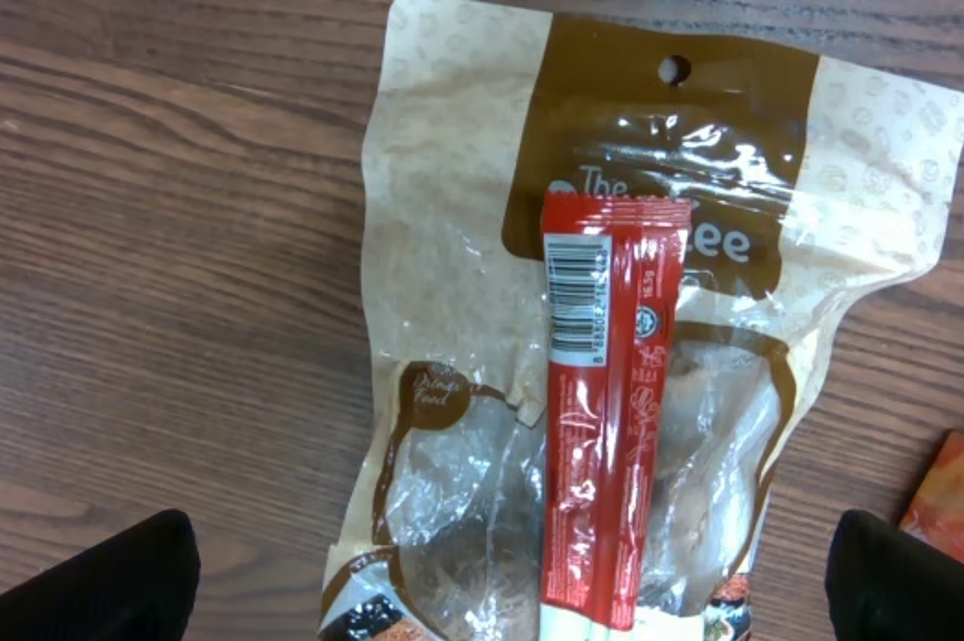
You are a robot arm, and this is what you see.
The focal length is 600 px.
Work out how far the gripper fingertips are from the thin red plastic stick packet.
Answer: about 7.6 cm
